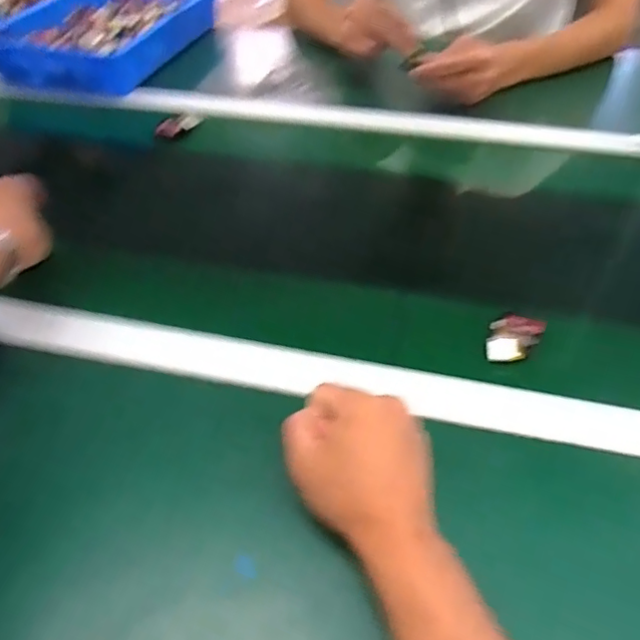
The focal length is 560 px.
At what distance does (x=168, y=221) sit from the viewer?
1188 mm

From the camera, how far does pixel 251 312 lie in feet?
4.342

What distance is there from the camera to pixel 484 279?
1264mm

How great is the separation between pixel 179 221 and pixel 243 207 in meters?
0.148

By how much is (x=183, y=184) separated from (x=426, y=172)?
0.503 m

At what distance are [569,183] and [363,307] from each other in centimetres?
51.2

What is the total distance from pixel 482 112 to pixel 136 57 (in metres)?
0.523

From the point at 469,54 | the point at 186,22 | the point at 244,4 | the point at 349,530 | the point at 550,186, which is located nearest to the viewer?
the point at 349,530

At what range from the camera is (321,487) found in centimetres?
32.7

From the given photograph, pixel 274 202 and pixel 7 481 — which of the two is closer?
pixel 7 481

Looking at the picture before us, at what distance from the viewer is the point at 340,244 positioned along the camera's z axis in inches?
52.50

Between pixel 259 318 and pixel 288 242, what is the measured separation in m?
0.191

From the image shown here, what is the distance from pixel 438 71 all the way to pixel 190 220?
66.0 centimetres

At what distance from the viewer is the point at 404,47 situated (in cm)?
76.3

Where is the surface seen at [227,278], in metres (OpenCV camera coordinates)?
(-0.212, -0.094, 1.286)

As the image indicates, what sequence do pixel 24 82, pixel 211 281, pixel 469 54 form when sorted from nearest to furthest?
pixel 469 54 → pixel 24 82 → pixel 211 281

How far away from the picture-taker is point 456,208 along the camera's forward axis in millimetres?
1201

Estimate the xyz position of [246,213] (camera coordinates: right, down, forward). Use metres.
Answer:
(-0.166, -0.238, 1.267)

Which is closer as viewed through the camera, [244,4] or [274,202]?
[274,202]

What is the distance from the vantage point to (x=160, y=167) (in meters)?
1.145

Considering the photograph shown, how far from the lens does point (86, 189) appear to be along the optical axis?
1.129 meters

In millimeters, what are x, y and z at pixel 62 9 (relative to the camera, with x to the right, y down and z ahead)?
(-421, -507, 917)

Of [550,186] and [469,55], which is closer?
[469,55]
